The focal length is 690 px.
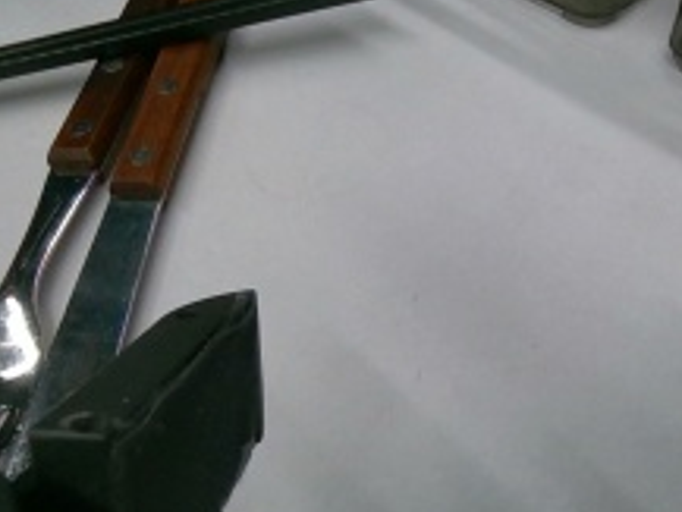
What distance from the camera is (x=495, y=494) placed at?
123mm

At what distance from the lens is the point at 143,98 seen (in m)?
0.196

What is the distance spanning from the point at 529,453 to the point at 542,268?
45 millimetres

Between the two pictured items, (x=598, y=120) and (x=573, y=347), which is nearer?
(x=573, y=347)

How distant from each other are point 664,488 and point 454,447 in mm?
40

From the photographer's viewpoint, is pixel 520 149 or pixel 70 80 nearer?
pixel 520 149

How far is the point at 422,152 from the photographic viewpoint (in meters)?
0.182

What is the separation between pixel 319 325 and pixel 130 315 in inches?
1.64

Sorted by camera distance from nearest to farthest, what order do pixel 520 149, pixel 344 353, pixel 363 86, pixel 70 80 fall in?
pixel 344 353
pixel 520 149
pixel 363 86
pixel 70 80

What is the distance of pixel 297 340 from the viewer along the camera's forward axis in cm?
15.2

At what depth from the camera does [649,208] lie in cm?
15.9

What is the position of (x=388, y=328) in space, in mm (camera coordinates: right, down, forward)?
(11, 16, 150)

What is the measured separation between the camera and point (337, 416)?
0.456 ft

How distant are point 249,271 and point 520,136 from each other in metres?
0.079

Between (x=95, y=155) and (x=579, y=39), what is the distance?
142mm

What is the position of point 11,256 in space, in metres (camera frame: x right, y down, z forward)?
(-0.078, 0.000, 0.181)

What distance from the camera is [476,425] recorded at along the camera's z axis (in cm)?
13.2

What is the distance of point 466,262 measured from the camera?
0.158 metres

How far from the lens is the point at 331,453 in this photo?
0.134 m

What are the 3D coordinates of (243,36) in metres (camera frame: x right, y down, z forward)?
(-0.030, -0.070, 0.227)

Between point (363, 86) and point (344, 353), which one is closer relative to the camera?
point (344, 353)

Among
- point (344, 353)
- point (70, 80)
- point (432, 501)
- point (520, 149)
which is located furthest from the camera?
point (70, 80)

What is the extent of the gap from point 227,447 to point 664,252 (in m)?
0.114
